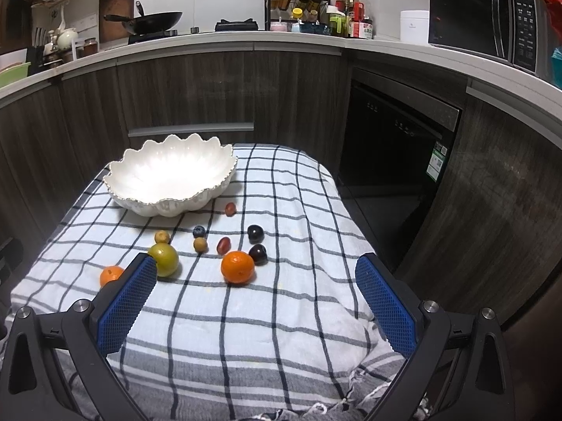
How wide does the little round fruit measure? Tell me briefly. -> 4.4 cm
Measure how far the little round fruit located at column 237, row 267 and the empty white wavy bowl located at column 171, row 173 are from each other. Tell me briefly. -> approx 34.3 cm
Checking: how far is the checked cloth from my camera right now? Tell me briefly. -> 25.1 cm, roughly.
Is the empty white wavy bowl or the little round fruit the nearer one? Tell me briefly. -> The little round fruit is in front.
